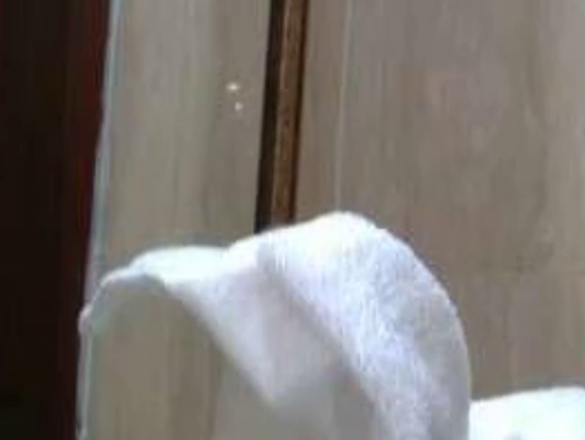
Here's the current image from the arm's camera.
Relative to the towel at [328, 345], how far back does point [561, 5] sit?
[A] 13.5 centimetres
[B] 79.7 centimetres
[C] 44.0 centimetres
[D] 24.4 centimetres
C

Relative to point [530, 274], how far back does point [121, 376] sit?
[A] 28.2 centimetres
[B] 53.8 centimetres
A

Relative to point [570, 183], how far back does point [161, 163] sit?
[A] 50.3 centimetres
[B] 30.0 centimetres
B

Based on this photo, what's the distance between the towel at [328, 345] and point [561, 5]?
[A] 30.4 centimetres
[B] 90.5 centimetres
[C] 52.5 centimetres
C

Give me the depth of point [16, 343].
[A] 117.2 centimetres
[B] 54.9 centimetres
A

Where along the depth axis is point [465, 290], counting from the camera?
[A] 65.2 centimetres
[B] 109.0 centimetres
A

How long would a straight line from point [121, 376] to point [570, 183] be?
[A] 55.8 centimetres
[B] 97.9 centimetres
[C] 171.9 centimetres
A

